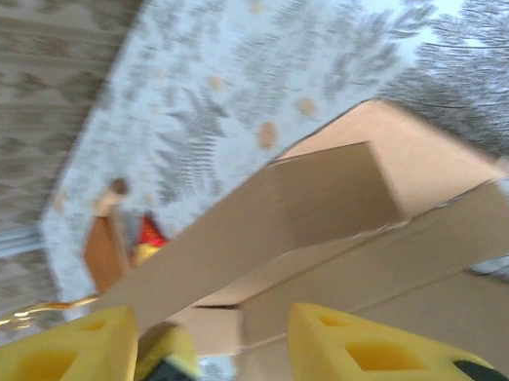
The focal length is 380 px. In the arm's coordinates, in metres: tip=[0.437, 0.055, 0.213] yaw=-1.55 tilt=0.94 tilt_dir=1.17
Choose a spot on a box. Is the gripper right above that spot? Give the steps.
Box: pixel (374, 211)
Spot straight below the gripper: (472, 217)
Gap right in the image ≈ 0.002 m
Gap up in the image ≈ 0.018 m
Image right, in the arm's axes = (cos(yaw), sin(yaw)) = (cos(-1.55), sin(-1.55)) = (0.021, -1.000)
Image up, in the arm's axes = (-sin(yaw), cos(yaw)) = (1.000, 0.021)
Move = gap right × image right + gap up × image up = 0.002 × (0.021, -1.000) + 0.018 × (1.000, 0.021) = (0.018, -0.002) m
Target = tip + move = (0.437, 0.055) + (0.018, -0.002) = (0.455, 0.053) m
Length of the move = √(0.018² + (-0.002)²) = 0.018 m
Lined up (within 0.02 m)? 0.018 < 0.02, so yes
